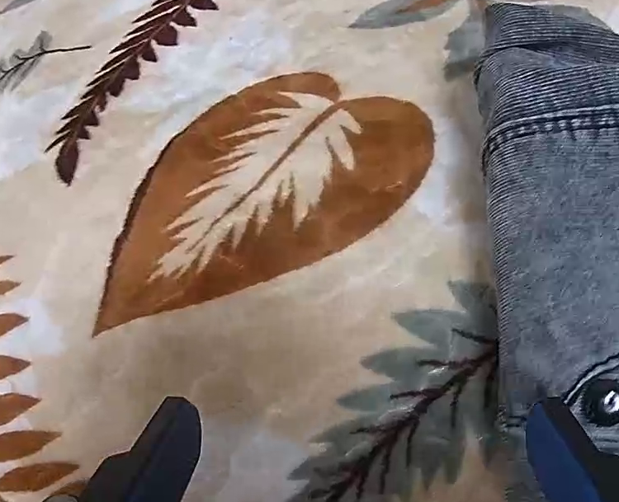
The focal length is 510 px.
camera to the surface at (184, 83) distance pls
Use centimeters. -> 26.1 centimeters
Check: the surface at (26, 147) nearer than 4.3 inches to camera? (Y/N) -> N
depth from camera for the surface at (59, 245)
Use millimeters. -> 215 millimeters
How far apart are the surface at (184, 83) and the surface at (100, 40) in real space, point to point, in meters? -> 0.099 meters
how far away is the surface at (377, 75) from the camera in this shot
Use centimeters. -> 24.1 centimeters
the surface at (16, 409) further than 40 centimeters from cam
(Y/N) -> N
